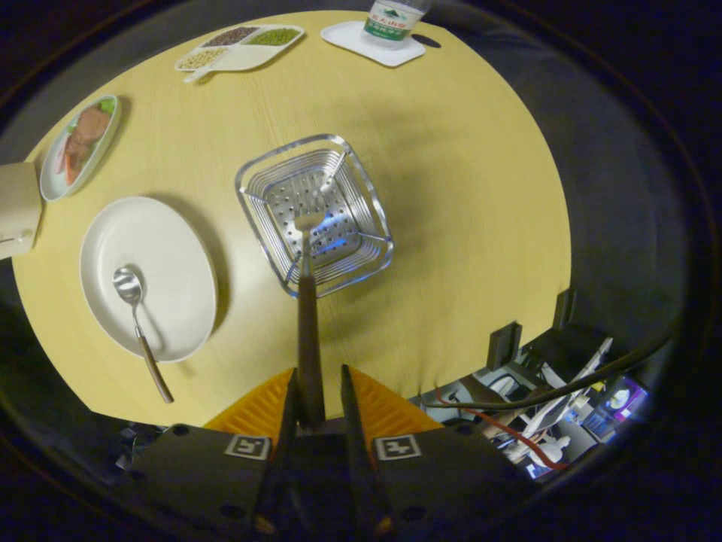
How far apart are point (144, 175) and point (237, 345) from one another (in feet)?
0.84

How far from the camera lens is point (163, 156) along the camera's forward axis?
0.18m

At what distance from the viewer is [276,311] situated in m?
0.24

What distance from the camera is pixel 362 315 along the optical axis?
260 millimetres

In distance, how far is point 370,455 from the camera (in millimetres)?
60

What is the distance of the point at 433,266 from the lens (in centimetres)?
26.8

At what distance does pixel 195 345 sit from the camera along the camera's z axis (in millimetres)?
205

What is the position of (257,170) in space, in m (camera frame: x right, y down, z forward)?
(-0.100, -0.118, 0.214)

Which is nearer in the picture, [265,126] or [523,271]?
[265,126]

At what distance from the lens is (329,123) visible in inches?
8.60

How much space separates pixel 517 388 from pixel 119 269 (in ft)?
7.03

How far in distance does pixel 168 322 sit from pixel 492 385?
171.7cm

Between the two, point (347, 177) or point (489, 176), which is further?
point (489, 176)

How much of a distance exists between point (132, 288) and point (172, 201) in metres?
0.12

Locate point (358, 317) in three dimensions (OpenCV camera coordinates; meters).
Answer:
(-0.002, 0.057, 0.260)

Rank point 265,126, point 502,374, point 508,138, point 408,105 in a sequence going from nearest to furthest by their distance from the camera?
point 265,126 → point 408,105 → point 508,138 → point 502,374

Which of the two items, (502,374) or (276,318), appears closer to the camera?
(276,318)

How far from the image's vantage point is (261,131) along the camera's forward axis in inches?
8.05

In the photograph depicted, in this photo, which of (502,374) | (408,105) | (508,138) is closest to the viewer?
(408,105)

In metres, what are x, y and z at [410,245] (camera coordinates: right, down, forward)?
(0.053, -0.032, 0.258)

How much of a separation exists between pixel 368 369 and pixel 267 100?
1.255 feet

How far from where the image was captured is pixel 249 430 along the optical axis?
69 mm

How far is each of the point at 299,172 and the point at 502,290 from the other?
299 millimetres
